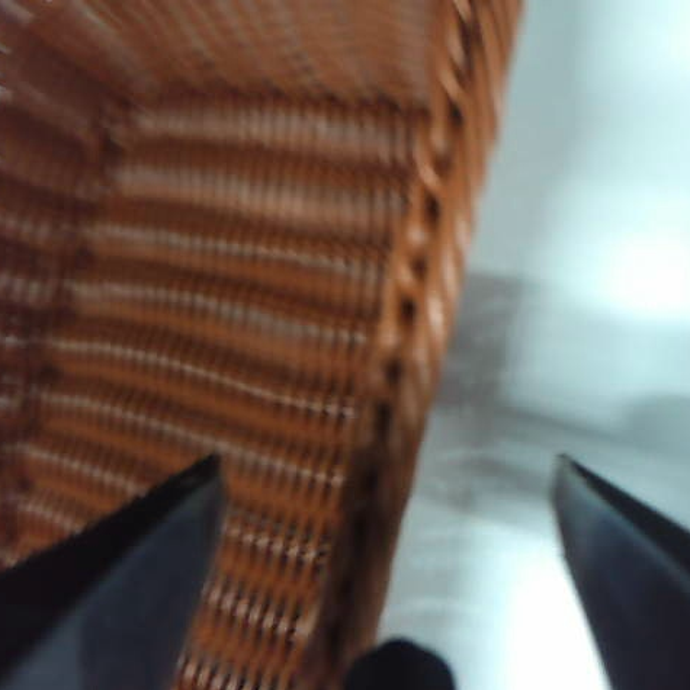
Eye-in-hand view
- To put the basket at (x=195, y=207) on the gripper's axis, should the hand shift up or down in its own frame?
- up
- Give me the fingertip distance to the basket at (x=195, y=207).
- approx. 5.3 inches
